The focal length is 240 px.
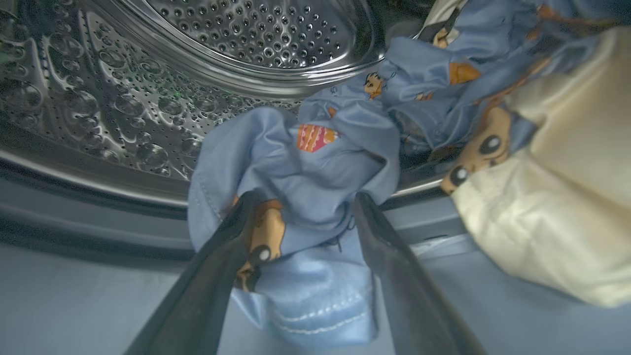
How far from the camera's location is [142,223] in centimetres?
13.4

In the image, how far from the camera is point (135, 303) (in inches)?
4.42

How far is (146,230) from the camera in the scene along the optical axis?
0.434 feet

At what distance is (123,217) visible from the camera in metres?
0.132

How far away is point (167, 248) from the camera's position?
13.1cm

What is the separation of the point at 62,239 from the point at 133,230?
0.098 feet

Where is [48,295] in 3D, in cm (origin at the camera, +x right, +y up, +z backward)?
(-11.4, -4.6, -9.7)

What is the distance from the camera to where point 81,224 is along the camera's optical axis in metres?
0.121

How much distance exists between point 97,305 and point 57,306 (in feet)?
0.046

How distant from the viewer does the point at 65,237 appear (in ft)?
0.376

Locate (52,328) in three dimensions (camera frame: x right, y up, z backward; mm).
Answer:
(-107, -57, -92)

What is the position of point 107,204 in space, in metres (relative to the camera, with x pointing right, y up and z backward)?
(-0.116, -0.009, -0.132)

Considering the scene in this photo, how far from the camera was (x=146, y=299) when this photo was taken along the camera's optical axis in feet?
0.378

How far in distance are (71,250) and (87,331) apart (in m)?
0.040

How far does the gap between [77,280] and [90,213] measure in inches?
1.44

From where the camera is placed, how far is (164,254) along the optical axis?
0.130 metres

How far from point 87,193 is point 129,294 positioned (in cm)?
6.3
